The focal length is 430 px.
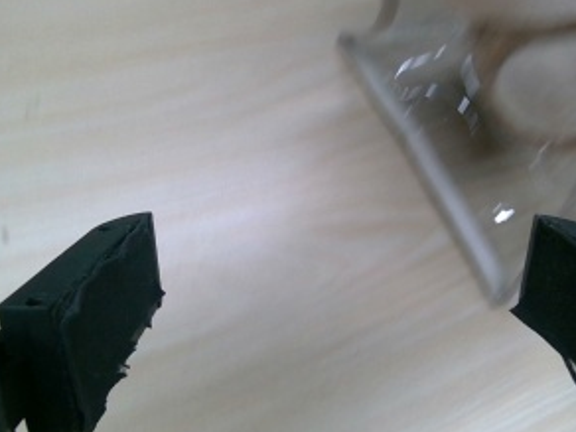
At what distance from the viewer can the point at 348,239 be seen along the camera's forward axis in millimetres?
223

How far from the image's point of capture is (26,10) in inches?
11.18

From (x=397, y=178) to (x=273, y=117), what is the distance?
0.269 ft

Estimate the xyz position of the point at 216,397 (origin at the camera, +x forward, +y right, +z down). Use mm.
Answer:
(183, -30, 77)

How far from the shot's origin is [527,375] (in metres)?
0.20

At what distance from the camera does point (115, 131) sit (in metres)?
0.24

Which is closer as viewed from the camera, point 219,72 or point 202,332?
point 202,332

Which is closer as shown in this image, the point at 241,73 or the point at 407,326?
the point at 407,326

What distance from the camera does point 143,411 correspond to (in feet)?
0.58

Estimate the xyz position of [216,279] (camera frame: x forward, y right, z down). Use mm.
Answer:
(207, -34, 30)

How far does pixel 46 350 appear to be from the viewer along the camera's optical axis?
0.206 feet

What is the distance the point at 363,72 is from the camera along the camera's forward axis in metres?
0.28

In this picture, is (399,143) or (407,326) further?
(399,143)

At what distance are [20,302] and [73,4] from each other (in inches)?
11.61

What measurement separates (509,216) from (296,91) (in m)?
0.15

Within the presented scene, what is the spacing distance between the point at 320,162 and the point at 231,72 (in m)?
0.09

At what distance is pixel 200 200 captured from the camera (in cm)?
22.7
